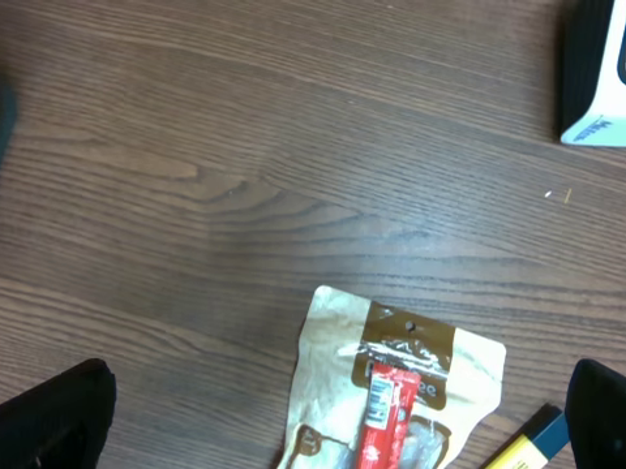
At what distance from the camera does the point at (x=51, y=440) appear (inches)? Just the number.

3

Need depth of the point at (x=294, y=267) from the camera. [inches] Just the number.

13

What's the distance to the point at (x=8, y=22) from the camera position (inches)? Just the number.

14

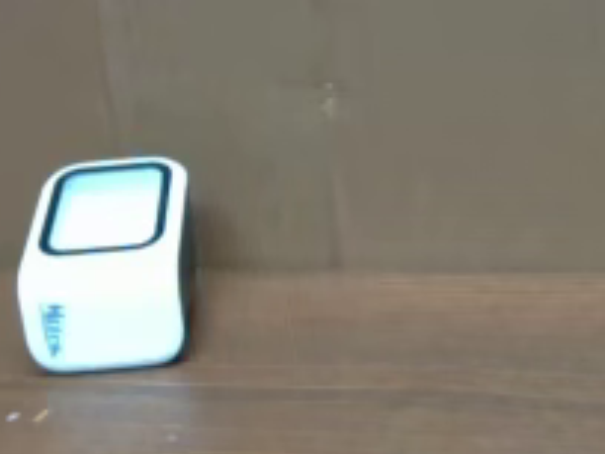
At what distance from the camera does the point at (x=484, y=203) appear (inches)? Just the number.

24

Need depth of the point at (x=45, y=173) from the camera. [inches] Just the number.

28

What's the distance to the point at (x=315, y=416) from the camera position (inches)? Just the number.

19

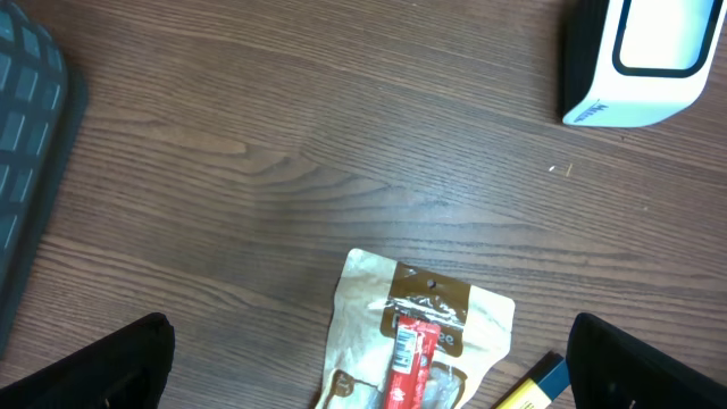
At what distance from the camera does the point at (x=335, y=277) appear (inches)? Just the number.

13

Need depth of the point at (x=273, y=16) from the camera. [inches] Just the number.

13

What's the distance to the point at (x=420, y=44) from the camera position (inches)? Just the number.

13

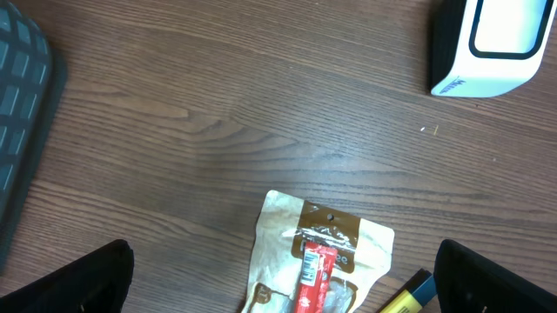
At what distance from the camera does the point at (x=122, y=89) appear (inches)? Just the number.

13

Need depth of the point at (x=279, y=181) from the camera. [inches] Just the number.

13

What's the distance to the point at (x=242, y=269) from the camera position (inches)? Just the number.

13

